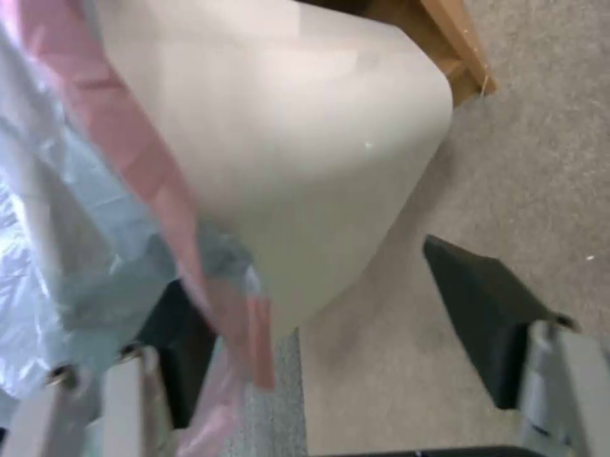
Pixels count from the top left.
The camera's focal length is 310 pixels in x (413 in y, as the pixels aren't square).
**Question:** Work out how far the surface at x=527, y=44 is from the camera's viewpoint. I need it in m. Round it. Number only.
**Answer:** 0.38

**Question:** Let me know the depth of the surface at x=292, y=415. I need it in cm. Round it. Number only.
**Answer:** 58

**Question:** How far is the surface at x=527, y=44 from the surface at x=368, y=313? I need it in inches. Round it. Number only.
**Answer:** 14

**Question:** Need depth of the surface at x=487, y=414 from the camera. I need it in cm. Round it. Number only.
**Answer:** 34

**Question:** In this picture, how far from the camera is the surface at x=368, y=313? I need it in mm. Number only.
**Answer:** 491

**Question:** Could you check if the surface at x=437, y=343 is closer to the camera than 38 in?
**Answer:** yes

